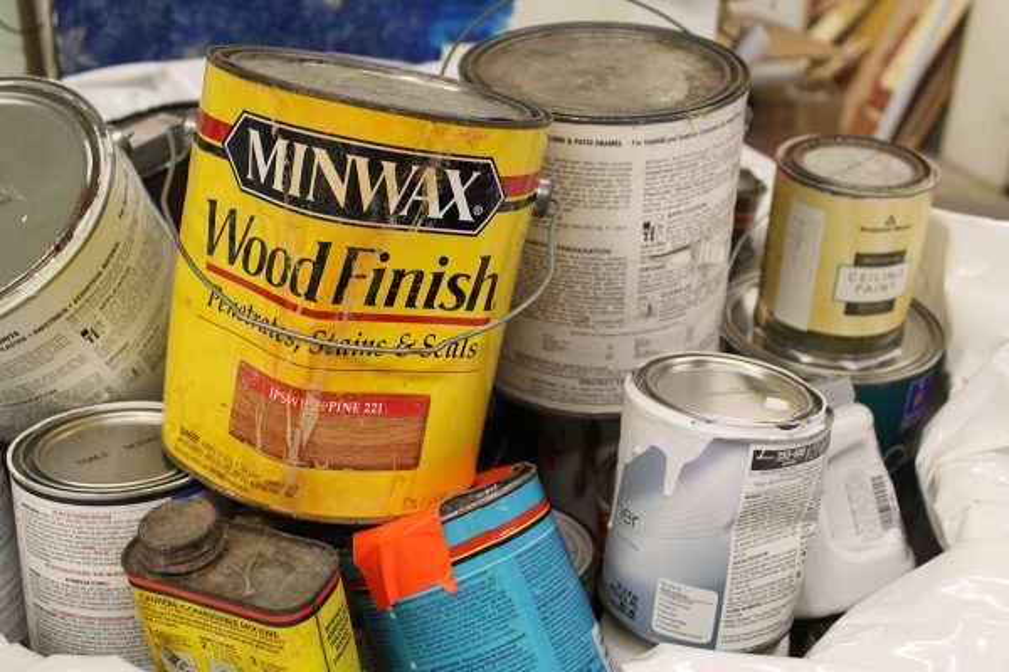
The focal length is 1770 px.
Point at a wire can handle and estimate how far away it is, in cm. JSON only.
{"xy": [189, 261], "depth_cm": 90.3}
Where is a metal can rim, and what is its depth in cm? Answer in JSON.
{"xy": [261, 78], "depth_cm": 84.8}
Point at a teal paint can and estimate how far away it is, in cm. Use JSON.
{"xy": [870, 375], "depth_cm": 108.6}
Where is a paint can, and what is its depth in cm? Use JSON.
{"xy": [343, 281], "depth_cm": 86.6}
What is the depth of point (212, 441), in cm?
91.6
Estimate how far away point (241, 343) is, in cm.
89.5
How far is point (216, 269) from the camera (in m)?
0.90
